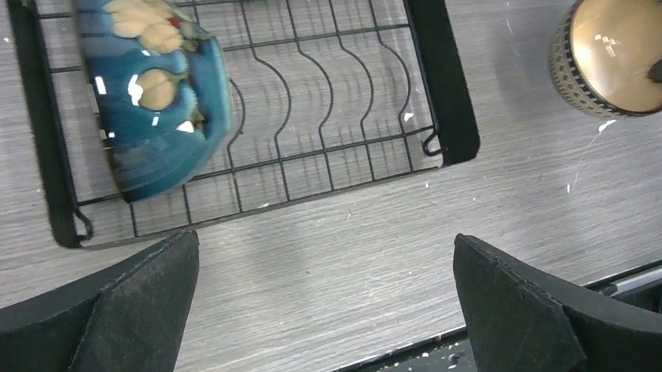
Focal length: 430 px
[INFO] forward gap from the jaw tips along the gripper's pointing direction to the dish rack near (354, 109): 21 centimeters.
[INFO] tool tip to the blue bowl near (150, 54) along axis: 10 centimeters.
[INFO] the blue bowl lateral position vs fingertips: 8 centimeters to the left.
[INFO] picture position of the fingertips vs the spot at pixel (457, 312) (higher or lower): Higher.
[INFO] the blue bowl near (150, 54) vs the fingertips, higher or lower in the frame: Higher.
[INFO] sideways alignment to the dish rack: 2 centimeters to the right.
